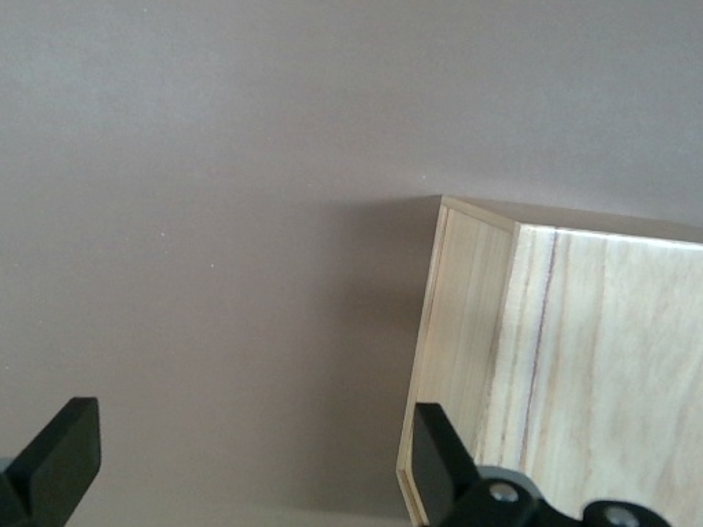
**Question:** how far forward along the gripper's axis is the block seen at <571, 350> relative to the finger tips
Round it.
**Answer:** 0.24 meters ahead.

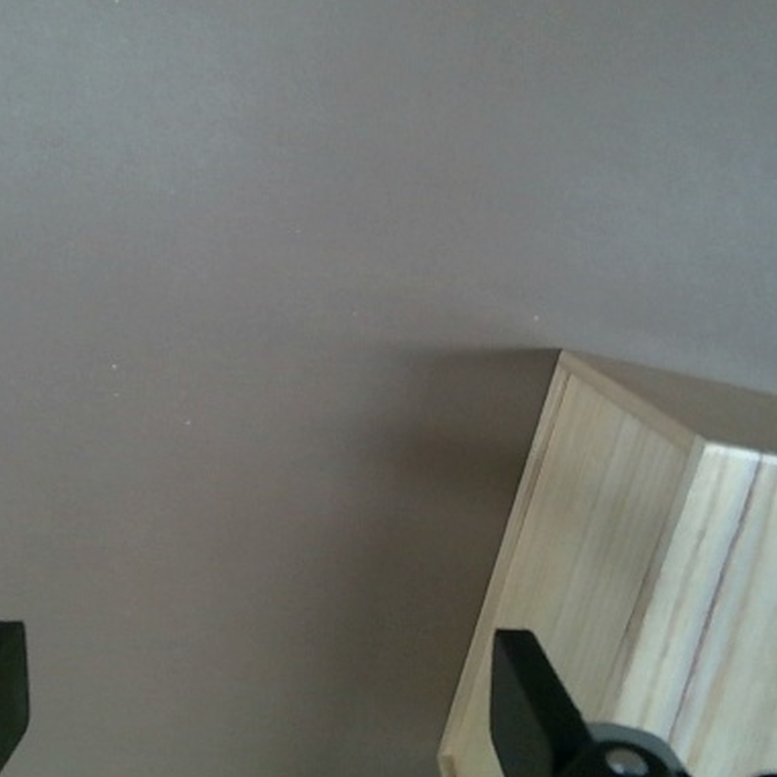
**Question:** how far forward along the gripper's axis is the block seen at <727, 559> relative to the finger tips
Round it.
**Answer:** 0.20 meters ahead.

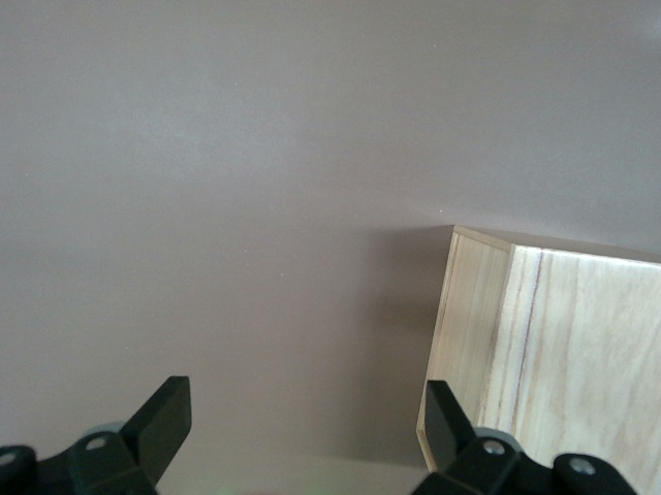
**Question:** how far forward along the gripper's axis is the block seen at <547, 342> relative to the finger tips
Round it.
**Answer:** 0.24 meters ahead.

